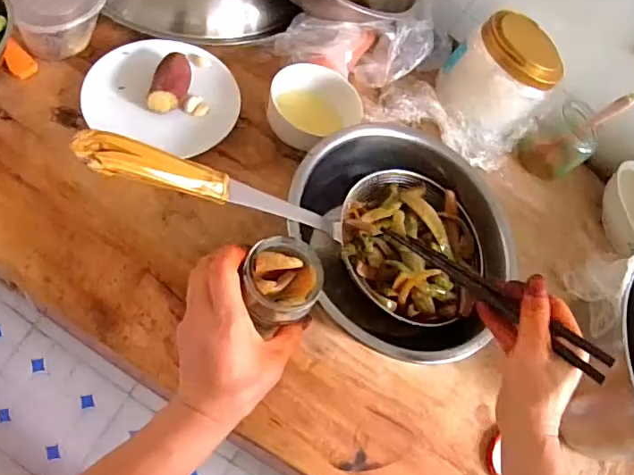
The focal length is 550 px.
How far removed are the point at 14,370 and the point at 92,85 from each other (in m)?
0.937

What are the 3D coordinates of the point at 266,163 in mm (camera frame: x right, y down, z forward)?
(-55, -82, 606)

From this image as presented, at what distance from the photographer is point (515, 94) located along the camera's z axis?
69.2 centimetres

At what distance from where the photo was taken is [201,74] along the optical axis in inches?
24.37

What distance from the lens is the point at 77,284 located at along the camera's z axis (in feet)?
1.590

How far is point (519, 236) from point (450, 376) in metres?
0.250

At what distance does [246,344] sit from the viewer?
39.4 centimetres

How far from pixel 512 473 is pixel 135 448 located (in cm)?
27.6

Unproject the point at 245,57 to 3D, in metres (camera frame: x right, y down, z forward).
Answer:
(-0.085, -0.227, 0.657)

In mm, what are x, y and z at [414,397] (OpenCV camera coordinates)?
(103, 164, 549)

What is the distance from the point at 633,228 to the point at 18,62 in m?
0.823

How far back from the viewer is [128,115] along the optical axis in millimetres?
557

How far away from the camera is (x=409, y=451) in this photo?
0.526 metres

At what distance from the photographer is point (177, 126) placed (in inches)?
22.80

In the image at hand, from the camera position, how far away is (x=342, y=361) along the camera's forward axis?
0.544 m

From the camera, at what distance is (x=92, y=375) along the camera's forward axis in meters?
1.249
